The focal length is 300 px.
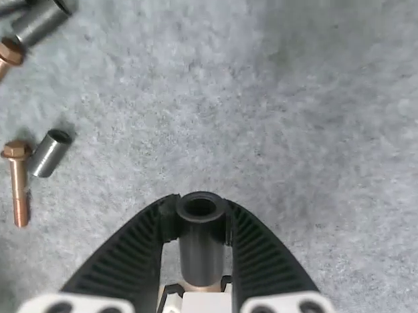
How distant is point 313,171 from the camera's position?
0.24 metres

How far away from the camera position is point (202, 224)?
0.11 metres

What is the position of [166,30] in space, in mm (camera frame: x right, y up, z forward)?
(-28, 86, 206)

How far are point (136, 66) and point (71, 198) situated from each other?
121mm

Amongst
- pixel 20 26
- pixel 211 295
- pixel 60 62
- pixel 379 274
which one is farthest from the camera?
pixel 379 274

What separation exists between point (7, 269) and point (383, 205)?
333 mm

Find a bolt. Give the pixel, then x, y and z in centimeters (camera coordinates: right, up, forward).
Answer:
(19,183), at (-14.7, -2.1, 23.8)

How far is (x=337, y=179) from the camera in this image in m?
0.24

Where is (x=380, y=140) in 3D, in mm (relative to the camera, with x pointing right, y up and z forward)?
(130, 12, 227)

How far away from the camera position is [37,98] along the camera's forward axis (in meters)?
0.23

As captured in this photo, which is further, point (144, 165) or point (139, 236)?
point (144, 165)

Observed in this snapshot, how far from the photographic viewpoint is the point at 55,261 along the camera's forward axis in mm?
273

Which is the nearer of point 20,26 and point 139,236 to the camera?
point 139,236

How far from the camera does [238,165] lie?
0.24 metres

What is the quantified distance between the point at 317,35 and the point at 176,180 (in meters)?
0.15

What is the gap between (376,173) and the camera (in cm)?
23.5

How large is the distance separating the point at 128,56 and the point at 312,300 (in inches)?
7.57

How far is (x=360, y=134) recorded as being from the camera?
0.740ft
